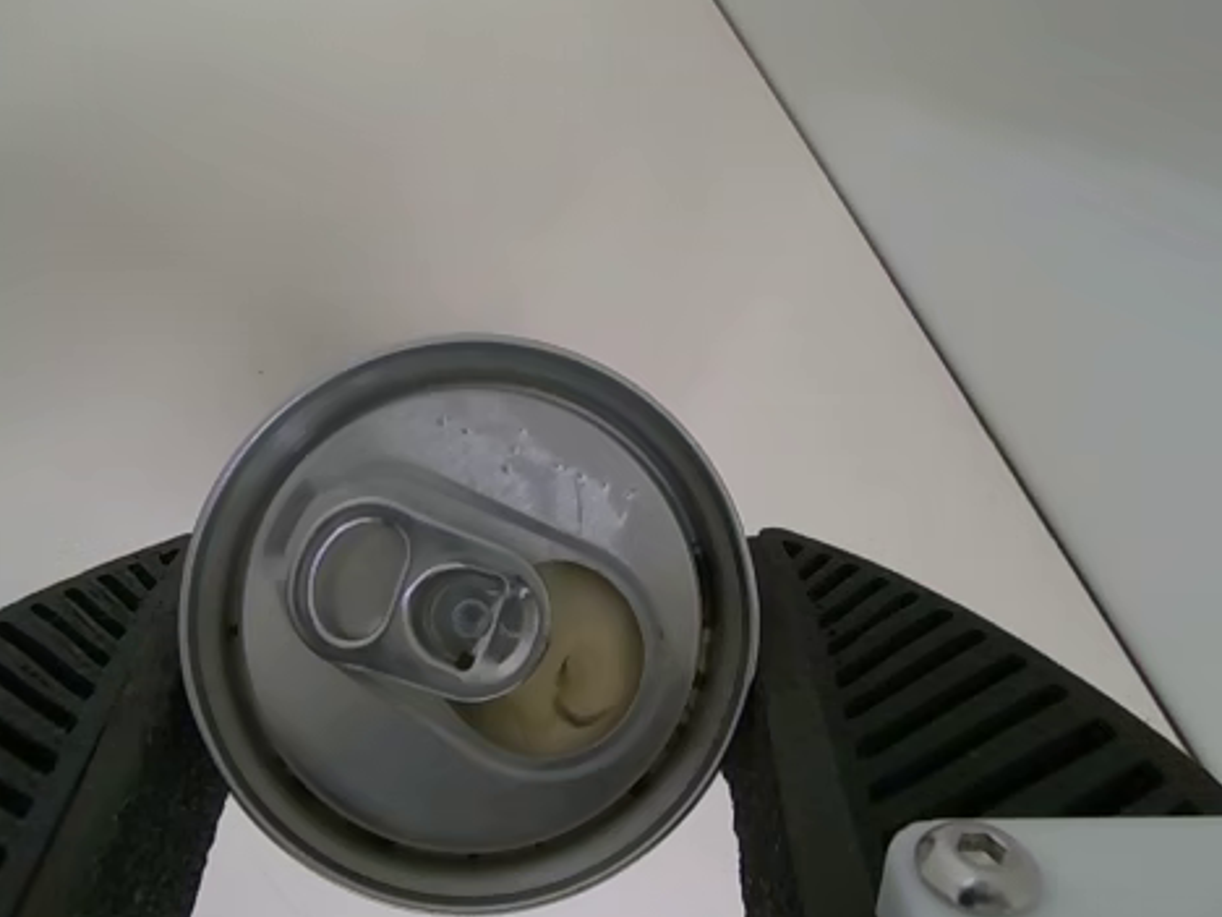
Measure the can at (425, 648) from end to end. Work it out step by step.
Actual size ≈ 5.4 cm
Edge pixels: (214, 754), (726, 498)
Apparent size = √((726 − 214)² + (754 − 498)²) = 572 px
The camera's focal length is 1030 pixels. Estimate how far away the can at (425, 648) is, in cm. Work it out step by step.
Depth = focal length × actual size ÷ apparent size = 1030 × 5.4 ÷ 572 = 9.7 cm
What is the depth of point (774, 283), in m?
0.257
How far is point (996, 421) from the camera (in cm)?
25.8
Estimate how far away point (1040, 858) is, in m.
0.064
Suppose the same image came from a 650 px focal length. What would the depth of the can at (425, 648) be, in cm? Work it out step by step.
Depth = focal length × actual size ÷ apparent size = 650 × 5.4 ÷ 572 = 6.1 cm
